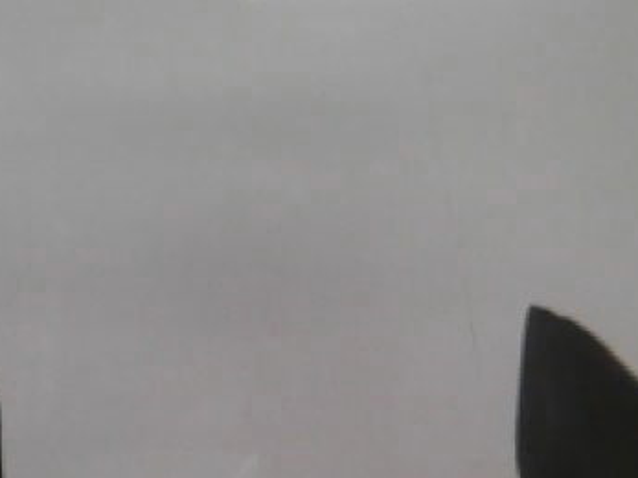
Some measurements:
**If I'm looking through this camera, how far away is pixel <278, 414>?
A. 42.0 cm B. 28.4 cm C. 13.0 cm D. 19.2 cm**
A

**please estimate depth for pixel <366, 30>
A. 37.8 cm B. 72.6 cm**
A

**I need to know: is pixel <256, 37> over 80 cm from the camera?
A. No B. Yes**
A

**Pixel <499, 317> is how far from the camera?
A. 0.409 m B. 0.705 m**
A

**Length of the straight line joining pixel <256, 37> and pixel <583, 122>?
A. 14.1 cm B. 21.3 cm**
A

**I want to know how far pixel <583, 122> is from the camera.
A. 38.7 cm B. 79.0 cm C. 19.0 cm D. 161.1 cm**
A

